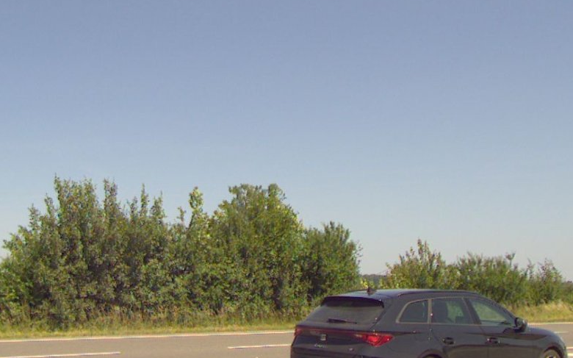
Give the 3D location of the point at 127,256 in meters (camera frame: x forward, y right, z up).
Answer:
(23.19, -5.18, -2.41)

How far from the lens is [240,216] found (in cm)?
2981

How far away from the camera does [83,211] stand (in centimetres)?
2282

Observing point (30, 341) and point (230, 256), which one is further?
point (230, 256)

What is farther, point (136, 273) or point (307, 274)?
point (307, 274)

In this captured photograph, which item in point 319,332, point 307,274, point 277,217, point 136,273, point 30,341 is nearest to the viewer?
point 319,332

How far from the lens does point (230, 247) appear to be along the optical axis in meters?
26.7

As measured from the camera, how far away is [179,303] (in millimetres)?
23777

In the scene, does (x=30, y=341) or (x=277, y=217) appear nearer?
(x=30, y=341)

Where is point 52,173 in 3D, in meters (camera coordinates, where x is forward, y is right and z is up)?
(23.42, -7.77, 0.27)

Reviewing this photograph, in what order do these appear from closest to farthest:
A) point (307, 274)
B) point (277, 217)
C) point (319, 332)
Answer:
point (319, 332) < point (277, 217) < point (307, 274)

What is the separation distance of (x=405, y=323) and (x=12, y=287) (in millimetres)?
15690

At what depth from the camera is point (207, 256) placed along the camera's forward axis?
25590 millimetres

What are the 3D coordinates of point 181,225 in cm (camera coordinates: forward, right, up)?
(2730, -400, -166)

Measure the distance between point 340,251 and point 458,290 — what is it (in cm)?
1041

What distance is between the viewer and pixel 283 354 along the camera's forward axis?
27.9 ft

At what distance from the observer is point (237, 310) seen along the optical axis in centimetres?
2562

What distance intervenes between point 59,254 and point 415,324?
1560cm

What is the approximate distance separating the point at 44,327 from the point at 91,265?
3697 millimetres

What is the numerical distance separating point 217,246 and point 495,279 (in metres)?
17.3

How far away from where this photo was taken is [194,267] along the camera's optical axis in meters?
24.9

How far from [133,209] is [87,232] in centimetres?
197

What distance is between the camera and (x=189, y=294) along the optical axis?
24606 mm
